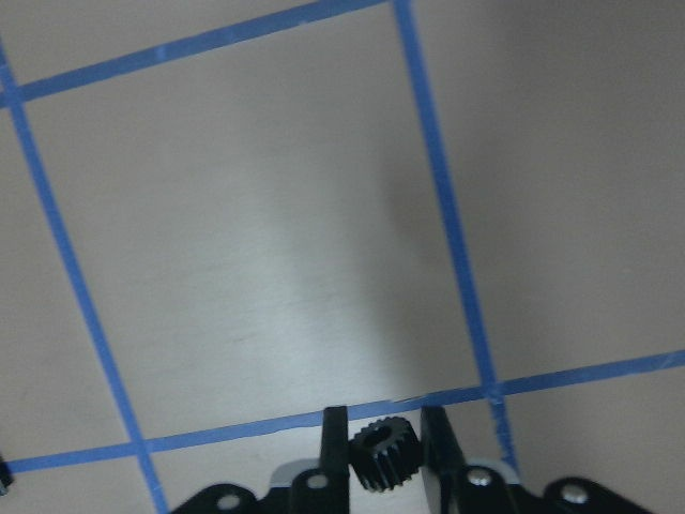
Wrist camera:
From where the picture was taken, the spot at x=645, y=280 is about 289 mm away.
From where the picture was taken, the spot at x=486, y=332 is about 303 mm away.
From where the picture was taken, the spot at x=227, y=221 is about 304 mm away.
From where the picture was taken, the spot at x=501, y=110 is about 277 mm away.
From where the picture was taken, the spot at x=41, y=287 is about 323 mm away.
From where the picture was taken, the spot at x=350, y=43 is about 277 mm away.
